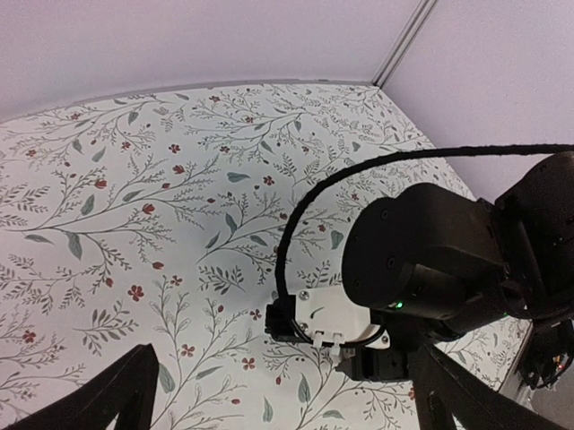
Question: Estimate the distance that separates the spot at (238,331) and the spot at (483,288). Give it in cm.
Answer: 23.9 cm

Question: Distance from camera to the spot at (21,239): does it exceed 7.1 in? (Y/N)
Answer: Y

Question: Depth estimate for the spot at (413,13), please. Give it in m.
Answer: 0.648 m

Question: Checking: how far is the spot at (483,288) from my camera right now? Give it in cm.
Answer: 13.8 cm

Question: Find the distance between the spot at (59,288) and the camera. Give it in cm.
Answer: 25.0 cm

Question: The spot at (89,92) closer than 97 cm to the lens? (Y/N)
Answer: Y

